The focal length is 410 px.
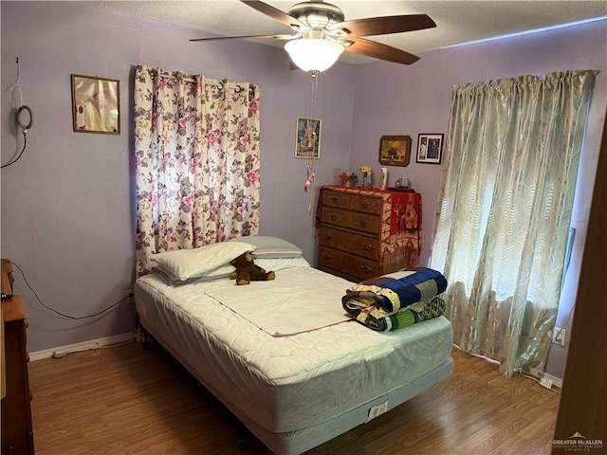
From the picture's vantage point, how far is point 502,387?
9.43 feet

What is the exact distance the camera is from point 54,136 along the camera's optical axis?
9.25 ft

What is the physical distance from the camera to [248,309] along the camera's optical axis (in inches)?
99.0

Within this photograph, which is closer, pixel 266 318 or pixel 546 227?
pixel 266 318

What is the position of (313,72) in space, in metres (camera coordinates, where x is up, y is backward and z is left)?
(0.83, -2.17, -0.05)

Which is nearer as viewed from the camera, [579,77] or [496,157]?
[579,77]

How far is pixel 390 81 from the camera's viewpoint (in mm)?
3979

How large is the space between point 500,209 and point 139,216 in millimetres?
2788

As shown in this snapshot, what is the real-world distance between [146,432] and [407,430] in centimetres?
149

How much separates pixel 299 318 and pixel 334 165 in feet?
7.84

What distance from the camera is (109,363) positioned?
2.96 meters

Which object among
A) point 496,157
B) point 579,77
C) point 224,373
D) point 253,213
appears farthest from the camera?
point 253,213

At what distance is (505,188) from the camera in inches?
121

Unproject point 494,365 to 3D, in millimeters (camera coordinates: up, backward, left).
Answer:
(-1078, -3170, -1493)

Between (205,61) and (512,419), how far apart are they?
3428mm

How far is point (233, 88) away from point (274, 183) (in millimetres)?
961

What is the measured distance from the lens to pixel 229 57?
11.4 feet

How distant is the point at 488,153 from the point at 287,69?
6.42 ft

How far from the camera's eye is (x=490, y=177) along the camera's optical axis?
319 centimetres

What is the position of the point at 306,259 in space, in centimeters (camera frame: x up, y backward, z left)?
(-35, -441, -4)

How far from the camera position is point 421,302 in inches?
95.3

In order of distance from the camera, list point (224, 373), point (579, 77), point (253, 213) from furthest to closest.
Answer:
1. point (253, 213)
2. point (579, 77)
3. point (224, 373)

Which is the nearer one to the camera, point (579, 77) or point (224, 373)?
point (224, 373)
